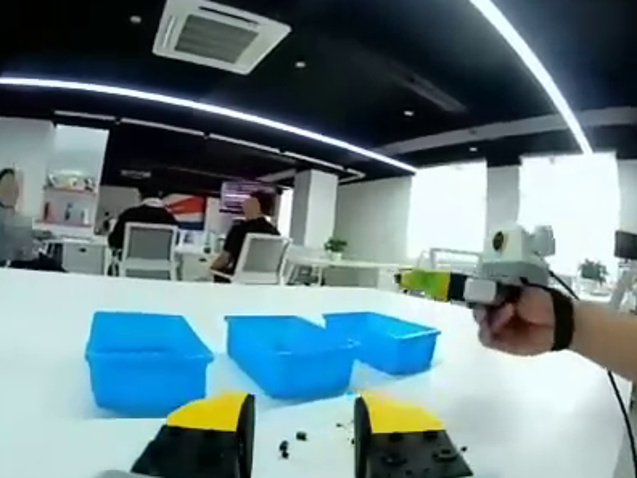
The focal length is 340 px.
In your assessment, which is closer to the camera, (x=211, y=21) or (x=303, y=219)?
(x=211, y=21)

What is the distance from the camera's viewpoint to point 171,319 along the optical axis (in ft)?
1.323

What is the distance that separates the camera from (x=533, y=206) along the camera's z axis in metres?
3.952

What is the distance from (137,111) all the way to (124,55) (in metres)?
1.558

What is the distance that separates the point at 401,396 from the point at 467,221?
468.0cm

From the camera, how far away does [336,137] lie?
4.749 m

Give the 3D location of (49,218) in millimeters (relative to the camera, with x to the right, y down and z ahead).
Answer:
(-2965, -244, 2883)

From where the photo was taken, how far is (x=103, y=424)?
0.677 feet

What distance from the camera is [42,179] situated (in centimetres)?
296.8

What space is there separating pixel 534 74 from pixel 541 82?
138 mm

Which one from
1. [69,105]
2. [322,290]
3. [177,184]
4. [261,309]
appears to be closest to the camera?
[261,309]

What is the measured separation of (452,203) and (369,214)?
1.325 meters

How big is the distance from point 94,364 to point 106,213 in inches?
196.00

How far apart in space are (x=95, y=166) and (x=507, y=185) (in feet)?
17.648

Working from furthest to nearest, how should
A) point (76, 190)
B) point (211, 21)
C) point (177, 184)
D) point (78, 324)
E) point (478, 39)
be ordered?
point (177, 184) > point (76, 190) > point (478, 39) > point (211, 21) > point (78, 324)

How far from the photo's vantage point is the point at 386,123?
4.182 m

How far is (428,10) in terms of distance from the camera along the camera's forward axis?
6.606ft

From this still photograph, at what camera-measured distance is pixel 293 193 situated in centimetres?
522.9

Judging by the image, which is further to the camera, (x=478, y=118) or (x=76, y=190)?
(x=478, y=118)

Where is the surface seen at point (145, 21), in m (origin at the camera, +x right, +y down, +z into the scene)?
(-1.387, -1.808, 2.106)

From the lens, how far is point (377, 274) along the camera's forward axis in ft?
14.203

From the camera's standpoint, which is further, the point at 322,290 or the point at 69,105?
the point at 69,105

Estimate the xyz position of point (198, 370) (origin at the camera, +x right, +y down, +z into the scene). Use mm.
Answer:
(-108, 121, 281)
